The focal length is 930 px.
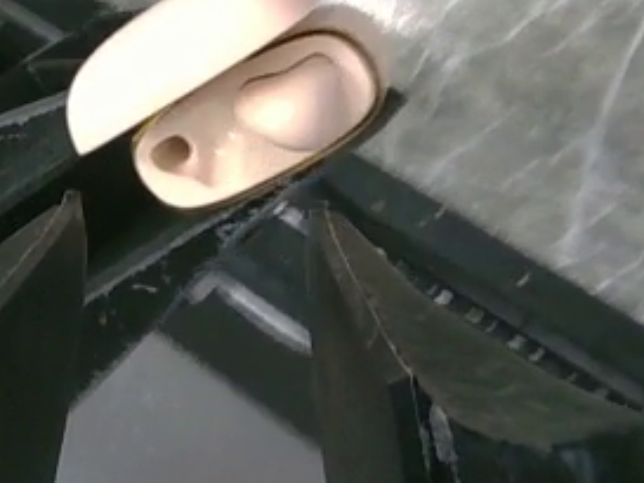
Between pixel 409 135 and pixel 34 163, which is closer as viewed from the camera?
pixel 34 163

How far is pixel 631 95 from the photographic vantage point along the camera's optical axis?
401 mm

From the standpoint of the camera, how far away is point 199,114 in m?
0.17

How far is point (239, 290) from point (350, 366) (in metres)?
0.41

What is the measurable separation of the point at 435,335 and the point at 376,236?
1.242 ft

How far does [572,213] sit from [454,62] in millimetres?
85

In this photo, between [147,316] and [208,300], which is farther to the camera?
[208,300]

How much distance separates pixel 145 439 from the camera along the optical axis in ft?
1.88

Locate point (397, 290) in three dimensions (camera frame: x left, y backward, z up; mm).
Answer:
(-8, -108, -5)

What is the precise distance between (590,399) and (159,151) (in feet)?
0.39

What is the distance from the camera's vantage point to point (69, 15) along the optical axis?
50.9cm

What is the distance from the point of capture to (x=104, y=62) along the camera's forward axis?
0.15m

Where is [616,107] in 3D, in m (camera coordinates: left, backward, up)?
(-0.125, -0.405, 0.058)

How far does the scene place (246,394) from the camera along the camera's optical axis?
52.8 centimetres

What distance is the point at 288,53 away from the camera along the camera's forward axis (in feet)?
0.53

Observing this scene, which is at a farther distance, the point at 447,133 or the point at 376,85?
the point at 447,133

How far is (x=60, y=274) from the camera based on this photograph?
13.2 cm

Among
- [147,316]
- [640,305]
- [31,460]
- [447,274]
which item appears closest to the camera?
[31,460]

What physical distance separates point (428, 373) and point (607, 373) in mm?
383

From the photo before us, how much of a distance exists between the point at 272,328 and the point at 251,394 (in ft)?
0.14

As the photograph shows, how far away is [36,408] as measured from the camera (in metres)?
0.12

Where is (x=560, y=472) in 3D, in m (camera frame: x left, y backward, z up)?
(-0.011, -0.046, -0.011)

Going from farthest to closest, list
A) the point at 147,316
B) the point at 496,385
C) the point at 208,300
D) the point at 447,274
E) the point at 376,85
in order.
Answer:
the point at 208,300
the point at 447,274
the point at 147,316
the point at 376,85
the point at 496,385
